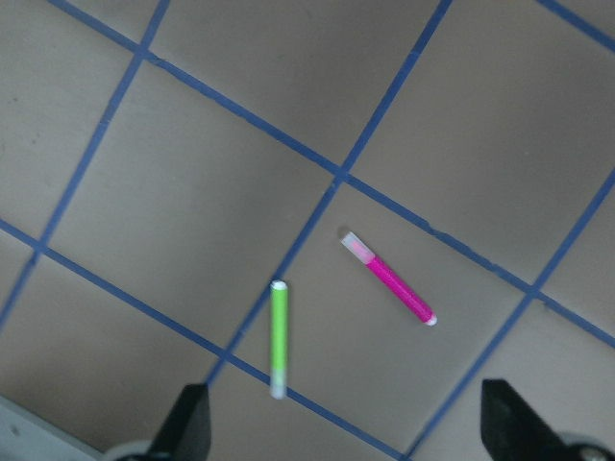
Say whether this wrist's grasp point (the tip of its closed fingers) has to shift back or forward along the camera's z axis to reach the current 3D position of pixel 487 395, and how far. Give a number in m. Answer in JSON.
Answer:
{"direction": "back", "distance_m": 0.020}

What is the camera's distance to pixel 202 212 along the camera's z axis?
1.528 feet

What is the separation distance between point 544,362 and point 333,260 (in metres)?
0.248

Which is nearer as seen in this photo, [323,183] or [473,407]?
[323,183]

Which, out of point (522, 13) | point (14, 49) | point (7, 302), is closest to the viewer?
point (522, 13)

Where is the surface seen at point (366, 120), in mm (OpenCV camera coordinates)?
(56, -109, 442)

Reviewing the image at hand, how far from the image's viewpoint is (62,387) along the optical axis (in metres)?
0.507

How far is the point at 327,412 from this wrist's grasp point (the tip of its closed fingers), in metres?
0.365

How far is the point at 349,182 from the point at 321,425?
27.1 centimetres

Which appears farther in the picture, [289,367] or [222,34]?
[289,367]

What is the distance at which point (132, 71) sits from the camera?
44.7 cm

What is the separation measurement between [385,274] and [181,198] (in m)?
0.226

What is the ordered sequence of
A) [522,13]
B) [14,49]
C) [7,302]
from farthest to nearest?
[7,302] > [14,49] > [522,13]

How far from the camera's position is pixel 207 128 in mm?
452

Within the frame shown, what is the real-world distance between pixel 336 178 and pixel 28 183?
325 mm

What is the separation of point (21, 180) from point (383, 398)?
1.485 feet

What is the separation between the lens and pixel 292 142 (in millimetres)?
449

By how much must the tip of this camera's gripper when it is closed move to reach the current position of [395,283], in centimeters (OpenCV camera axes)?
(7.7, -0.3, 30.0)

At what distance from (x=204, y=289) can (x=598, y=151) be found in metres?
0.422

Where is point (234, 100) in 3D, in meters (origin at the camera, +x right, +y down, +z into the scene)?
(-0.074, -0.130, 0.446)

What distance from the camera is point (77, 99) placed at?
454 millimetres

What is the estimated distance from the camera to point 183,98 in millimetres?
448

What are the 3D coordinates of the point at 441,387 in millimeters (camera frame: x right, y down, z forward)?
(143, 170, 483)

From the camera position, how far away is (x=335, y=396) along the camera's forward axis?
491 mm

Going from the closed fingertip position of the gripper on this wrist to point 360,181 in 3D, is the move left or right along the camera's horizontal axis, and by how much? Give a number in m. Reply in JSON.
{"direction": "right", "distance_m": 0.040}

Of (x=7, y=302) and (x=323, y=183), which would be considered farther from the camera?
(x=7, y=302)

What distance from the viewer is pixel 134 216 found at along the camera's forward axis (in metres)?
0.471
